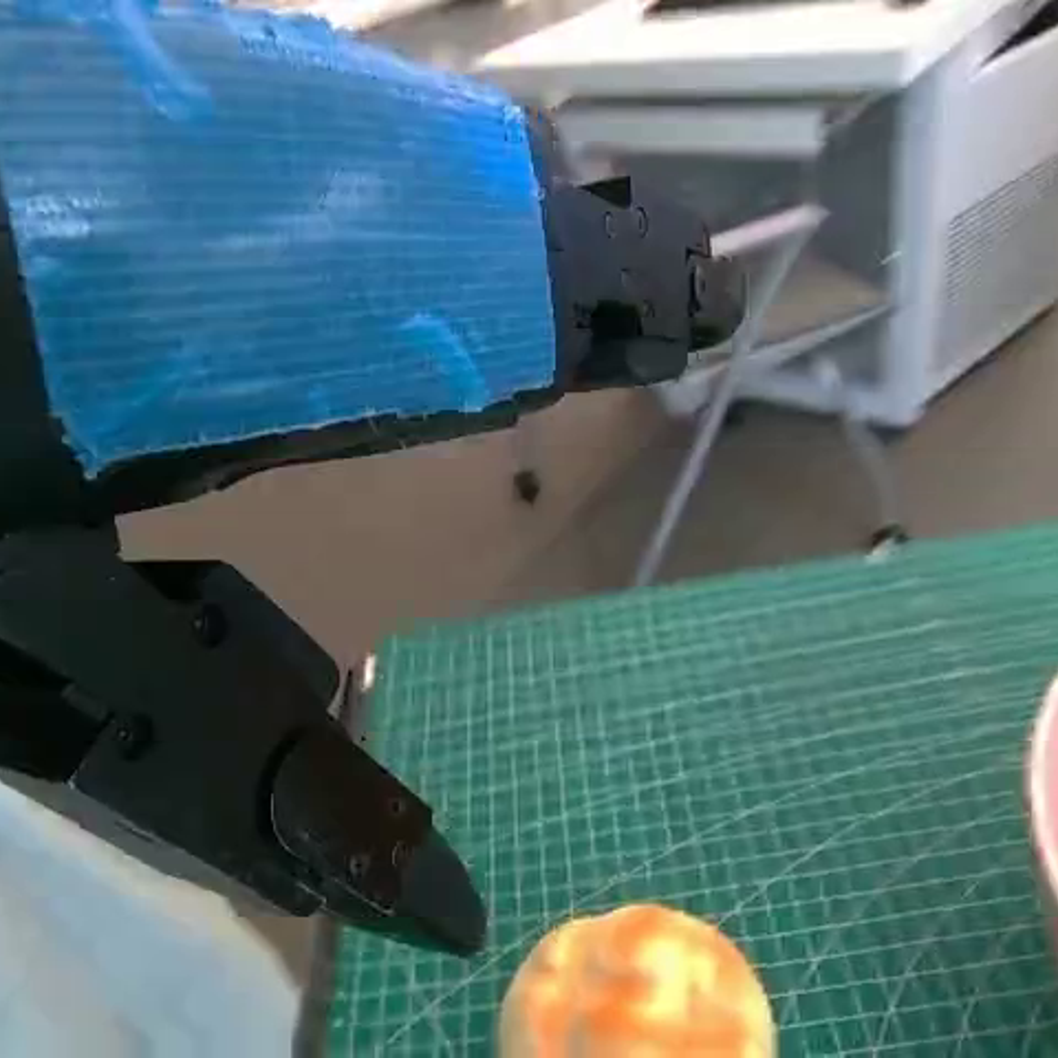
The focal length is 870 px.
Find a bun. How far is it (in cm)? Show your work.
Location: (638, 995)
Endpoints: (512, 980), (759, 980)
Span in the image = 759 - 512 = 247 px
Physical span ≈ 7.3 cm
Distance = focal length × physical span / span in the image = 870 × 7.3 / 247 = 25.7 cm
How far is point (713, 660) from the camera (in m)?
0.385
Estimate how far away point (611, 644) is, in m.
0.403
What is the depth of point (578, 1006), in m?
0.238
